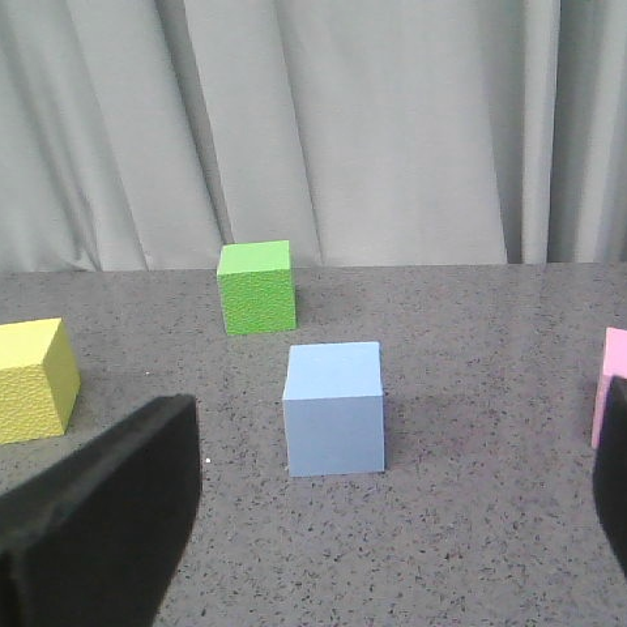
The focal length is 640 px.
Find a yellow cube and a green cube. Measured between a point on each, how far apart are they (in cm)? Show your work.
Yellow cube: pixel (26, 369), depth ≈ 42.0 cm
Green cube: pixel (254, 271), depth ≈ 53.6 cm
Difference across the image ≈ 13.8 cm
Depth difference = 53.6 - 42.0 = 11.6 cm
Total distance = sqrt(difference across the image^2 + depth difference^2) = sqrt(13.8^2 + 11.6^2) = 18.0 cm
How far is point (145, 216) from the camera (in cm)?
65.5
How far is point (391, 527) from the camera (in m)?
0.369
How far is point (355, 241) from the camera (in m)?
0.678
